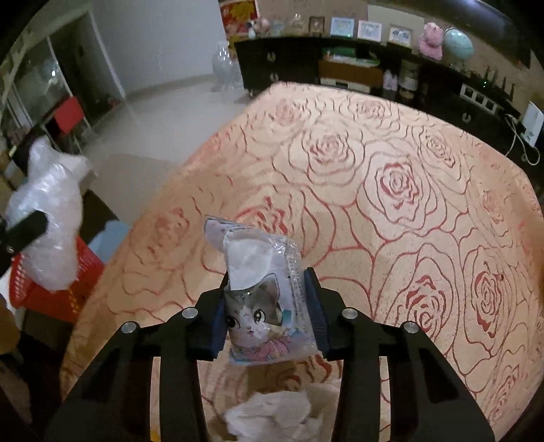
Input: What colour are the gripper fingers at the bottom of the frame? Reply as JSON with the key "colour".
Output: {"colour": "black"}
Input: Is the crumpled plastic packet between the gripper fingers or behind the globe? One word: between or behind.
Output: between
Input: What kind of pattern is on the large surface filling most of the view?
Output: It has a swirling floral pattern on a beige background.
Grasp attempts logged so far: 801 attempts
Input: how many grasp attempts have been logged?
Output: 801 attempts
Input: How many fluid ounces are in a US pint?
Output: There are 16 US fluid ounces in a US pint.
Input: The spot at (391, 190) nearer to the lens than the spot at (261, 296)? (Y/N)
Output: N.
